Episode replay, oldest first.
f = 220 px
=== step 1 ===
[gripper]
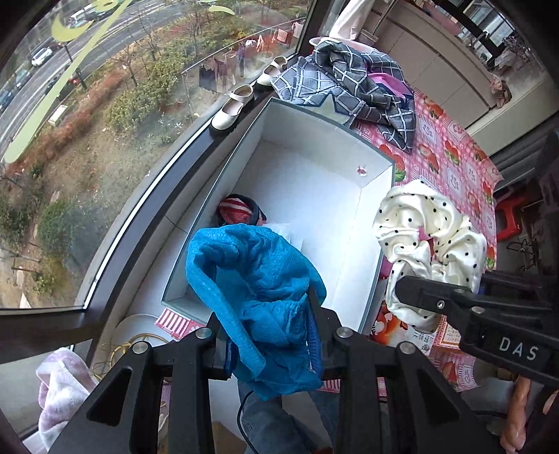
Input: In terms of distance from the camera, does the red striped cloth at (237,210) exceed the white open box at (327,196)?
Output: no
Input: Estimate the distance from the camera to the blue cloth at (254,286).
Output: 10.0 cm
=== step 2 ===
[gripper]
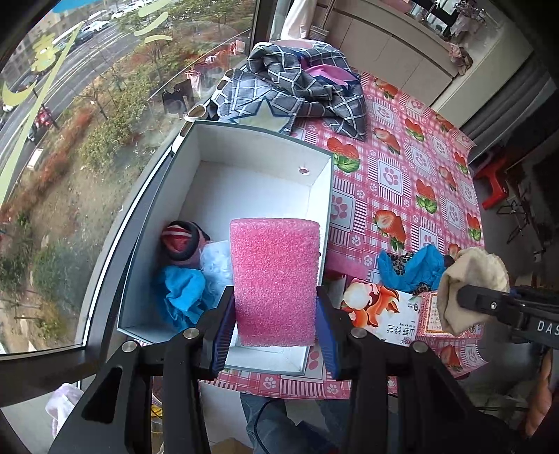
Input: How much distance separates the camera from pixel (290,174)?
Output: 34.0 cm
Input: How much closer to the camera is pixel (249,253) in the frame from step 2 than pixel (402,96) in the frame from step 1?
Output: 24.1 cm
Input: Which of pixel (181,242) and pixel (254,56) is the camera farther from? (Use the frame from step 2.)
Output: pixel (254,56)
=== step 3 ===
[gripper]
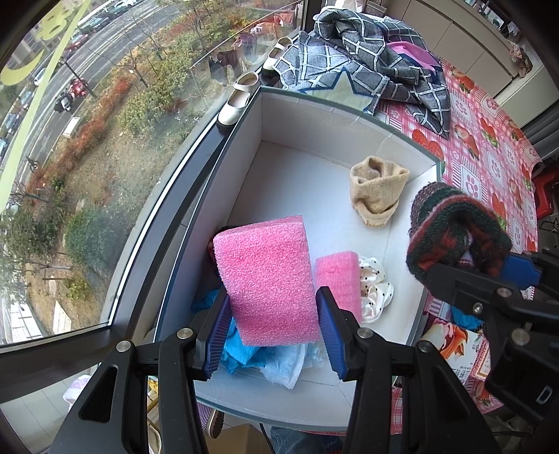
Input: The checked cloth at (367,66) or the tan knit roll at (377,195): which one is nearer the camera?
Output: the tan knit roll
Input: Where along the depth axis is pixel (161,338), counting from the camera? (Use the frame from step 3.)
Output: 14.1 cm
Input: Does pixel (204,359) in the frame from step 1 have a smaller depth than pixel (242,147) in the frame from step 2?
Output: yes
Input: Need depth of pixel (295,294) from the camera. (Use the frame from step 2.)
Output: 10.4 cm
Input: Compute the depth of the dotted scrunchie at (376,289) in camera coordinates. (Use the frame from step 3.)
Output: 19.2 cm
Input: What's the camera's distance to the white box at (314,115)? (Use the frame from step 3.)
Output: 19.1 cm
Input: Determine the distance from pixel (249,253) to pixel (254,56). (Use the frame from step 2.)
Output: 47.2 cm
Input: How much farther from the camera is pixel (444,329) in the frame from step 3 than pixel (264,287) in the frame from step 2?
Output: 7.1 cm
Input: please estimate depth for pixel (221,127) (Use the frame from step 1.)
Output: 68.2 cm
